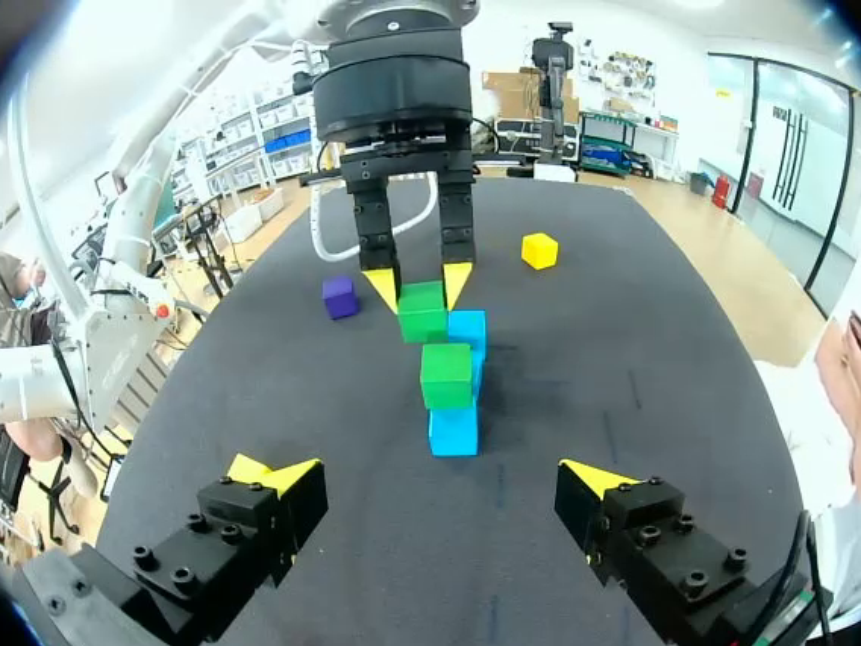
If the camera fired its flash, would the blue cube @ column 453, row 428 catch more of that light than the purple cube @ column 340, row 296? Yes
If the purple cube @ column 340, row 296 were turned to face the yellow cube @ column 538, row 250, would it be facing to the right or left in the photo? Right
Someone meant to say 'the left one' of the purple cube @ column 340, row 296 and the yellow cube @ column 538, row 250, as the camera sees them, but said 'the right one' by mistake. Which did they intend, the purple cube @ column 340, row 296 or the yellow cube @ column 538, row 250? The purple cube
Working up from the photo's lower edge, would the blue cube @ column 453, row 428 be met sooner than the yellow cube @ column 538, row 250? Yes
